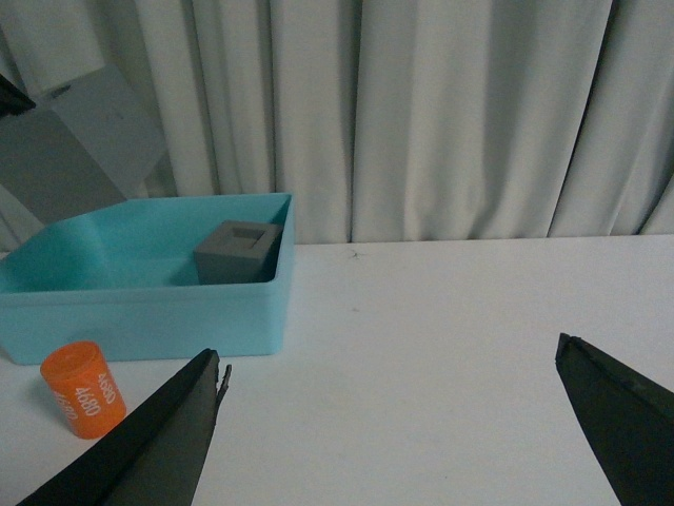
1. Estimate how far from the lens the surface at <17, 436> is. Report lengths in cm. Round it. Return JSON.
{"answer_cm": 39}
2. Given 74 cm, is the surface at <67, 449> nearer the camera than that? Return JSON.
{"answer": true}
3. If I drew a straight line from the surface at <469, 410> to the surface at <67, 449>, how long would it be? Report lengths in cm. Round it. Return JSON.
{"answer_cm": 37}
